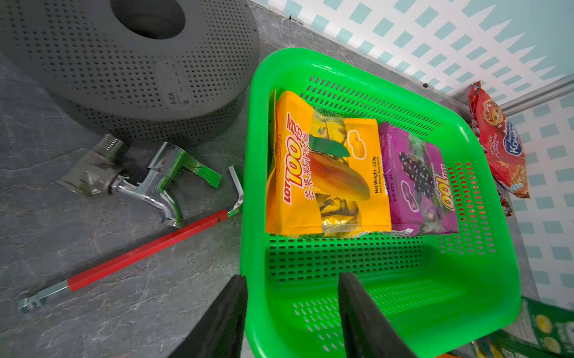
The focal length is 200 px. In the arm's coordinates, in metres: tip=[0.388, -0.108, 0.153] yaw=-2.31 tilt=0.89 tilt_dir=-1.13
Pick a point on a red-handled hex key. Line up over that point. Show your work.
Red-handled hex key: at (78, 281)
Where the gripper would land: (259, 275)
Gap right in the picture ≈ -0.121 m
Gap up in the picture ≈ -0.006 m
Picture right, in the arm's axes = (cos(yaw), sin(yaw)) = (cos(-2.31), sin(-2.31)) = (-0.674, -0.739)
Picture up, in the arm's axes = (-sin(yaw), cos(yaw)) = (0.739, -0.674)
Move = gap right × picture right + gap up × picture up = -0.121 × (-0.674, -0.739) + (-0.006) × (0.739, -0.674) = (0.077, 0.093) m
Goal = tip + move = (0.388, -0.108) + (0.077, 0.093) = (0.465, -0.015) m
Distance to move = √(0.077² + 0.093²) = 0.121 m
Already lined up (within 0.02 m)? 0.121 ≥ 0.02, so no
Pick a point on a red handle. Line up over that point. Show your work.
Red handle: at (116, 264)
Where the gripper would land: (259, 275)
Gap right in the picture ≈ -0.100 m
Gap up in the picture ≈ 0.005 m
Picture right, in the arm's axes = (cos(yaw), sin(yaw)) = (cos(-2.31), sin(-2.31)) = (-0.674, -0.739)
Picture up, in the arm's axes = (-sin(yaw), cos(yaw)) = (0.739, -0.674)
Move = gap right × picture right + gap up × picture up = -0.100 × (-0.674, -0.739) + 0.005 × (0.739, -0.674) = (0.071, 0.071) m
Goal = tip + move = (0.388, -0.108) + (0.071, 0.071) = (0.459, -0.037) m
Distance to move = √(0.071² + 0.071²) = 0.100 m
Already lined up (within 0.02 m)? 0.100 ≥ 0.02, so no
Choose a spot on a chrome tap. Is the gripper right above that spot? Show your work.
Chrome tap: at (96, 175)
Where the gripper would land: (259, 275)
Gap right in the picture ≈ -0.124 m
Gap up in the picture ≈ 0.071 m
Picture right, in the arm's axes = (cos(yaw), sin(yaw)) = (cos(-2.31), sin(-2.31)) = (-0.674, -0.739)
Picture up, in the arm's axes = (-sin(yaw), cos(yaw)) = (0.739, -0.674)
Move = gap right × picture right + gap up × picture up = -0.124 × (-0.674, -0.739) + 0.071 × (0.739, -0.674) = (0.136, 0.044) m
Goal = tip + move = (0.388, -0.108) + (0.136, 0.044) = (0.524, -0.064) m
Distance to move = √(0.136² + 0.044²) = 0.143 m
Lined up (within 0.02 m)? 0.143 ≥ 0.02, so no
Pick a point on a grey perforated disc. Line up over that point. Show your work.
Grey perforated disc: at (148, 62)
Where the gripper would land: (259, 275)
Gap right in the picture ≈ -0.097 m
Gap up in the picture ≈ 0.155 m
Picture right, in the arm's axes = (cos(yaw), sin(yaw)) = (cos(-2.31), sin(-2.31)) = (-0.674, -0.739)
Picture up, in the arm's axes = (-sin(yaw), cos(yaw)) = (0.739, -0.674)
Move = gap right × picture right + gap up × picture up = -0.097 × (-0.674, -0.739) + 0.155 × (0.739, -0.674) = (0.180, -0.033) m
Goal = tip + move = (0.388, -0.108) + (0.180, -0.033) = (0.568, -0.141) m
Distance to move = √(0.180² + (-0.033)²) = 0.183 m
Already lined up (within 0.02 m)? 0.183 ≥ 0.02, so no
